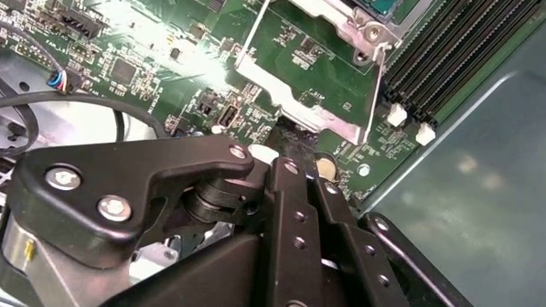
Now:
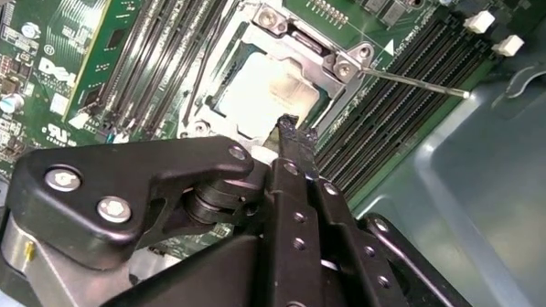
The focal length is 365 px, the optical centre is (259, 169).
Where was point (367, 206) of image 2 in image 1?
[484, 93]
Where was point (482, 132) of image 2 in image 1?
out of view
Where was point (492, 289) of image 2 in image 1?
out of view
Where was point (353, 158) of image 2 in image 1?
[476, 24]
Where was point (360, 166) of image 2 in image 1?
[483, 37]
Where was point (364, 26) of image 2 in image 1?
out of view
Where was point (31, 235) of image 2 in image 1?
on the gripper
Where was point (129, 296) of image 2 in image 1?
on the gripper
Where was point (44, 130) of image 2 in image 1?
out of view
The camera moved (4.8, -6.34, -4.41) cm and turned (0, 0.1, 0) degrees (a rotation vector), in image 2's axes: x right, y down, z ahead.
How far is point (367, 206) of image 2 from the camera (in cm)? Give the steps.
Match in image 1: (484, 93)
Lens distortion: small
Without the rotation = (484, 93) rotated by (0, -0.1, 0) degrees = (483, 93)
Disparity in x = 483 − 367 = 116 px
Pixels from centre = 483 − 259 = 224 px
Depth = (focal length × move right − pixels from centre × move ahead) / disparity = (365 × 4.8 − 224 × (-4.41)) / 116 = (1752 − (-987.84)) / 116 = 2739.84 / 116 = 23.6 cm
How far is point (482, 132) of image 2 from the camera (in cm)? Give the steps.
Match in image 1: out of view, so can't triangulate
Estimated depth ≈ 18.4 cm
